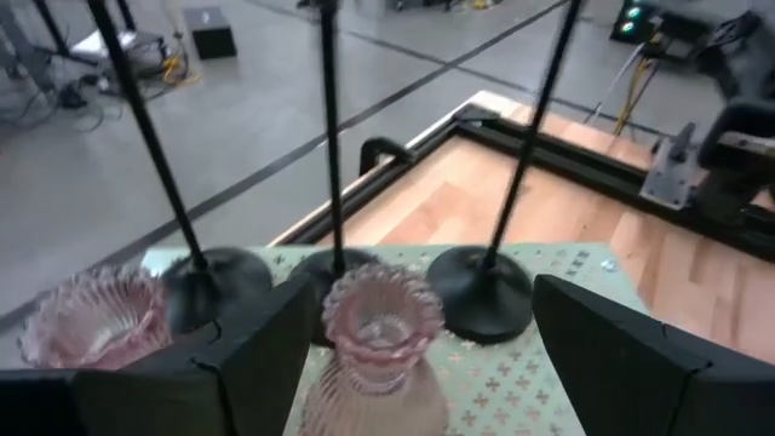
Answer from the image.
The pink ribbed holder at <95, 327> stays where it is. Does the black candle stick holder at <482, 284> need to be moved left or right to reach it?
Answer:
Left
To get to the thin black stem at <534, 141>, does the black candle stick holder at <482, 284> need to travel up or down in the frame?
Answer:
Up
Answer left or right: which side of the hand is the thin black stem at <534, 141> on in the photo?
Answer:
Right
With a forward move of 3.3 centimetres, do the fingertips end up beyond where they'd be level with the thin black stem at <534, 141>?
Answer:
No
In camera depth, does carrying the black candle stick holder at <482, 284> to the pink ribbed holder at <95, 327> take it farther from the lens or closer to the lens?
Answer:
Closer
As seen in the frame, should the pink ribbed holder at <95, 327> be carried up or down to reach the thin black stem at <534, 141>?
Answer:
Up
